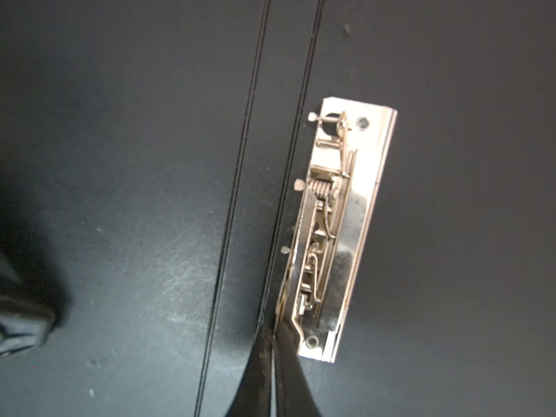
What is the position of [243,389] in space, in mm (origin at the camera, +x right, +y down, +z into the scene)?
(-9, 45, 62)

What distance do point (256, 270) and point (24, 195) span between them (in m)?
0.10

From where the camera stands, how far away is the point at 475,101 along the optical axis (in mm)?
92

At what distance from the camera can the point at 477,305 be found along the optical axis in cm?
10.5

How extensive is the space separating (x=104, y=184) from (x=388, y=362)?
5.68 inches

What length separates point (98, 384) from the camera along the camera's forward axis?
110 mm

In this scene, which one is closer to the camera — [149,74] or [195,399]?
[149,74]

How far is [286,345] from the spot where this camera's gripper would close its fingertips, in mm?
13

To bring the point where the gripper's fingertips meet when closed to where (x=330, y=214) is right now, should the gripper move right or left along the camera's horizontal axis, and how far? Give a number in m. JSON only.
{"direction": "right", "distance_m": 0.023}

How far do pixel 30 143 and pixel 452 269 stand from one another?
0.607 ft

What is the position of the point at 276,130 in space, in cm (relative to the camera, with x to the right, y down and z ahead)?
(-0.1, -3.0, 9.5)

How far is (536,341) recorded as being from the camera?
0.347 ft

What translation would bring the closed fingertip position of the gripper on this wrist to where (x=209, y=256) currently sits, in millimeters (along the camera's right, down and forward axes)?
(-28, -29, 8)

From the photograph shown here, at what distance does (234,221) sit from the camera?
101 mm

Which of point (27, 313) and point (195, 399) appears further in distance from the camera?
point (195, 399)

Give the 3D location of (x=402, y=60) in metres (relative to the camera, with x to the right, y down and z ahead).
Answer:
(0.048, -0.054, 0.091)

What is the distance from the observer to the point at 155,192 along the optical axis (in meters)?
0.10

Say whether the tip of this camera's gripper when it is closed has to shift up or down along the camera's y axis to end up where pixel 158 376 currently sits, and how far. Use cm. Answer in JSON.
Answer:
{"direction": "down", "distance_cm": 2.5}

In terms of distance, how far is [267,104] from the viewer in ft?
0.30

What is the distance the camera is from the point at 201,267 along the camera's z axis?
0.10 metres

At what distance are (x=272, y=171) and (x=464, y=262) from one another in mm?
90

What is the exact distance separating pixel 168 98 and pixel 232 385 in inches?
4.89

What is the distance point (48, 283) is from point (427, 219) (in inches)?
6.61

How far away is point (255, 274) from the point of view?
10.5 cm
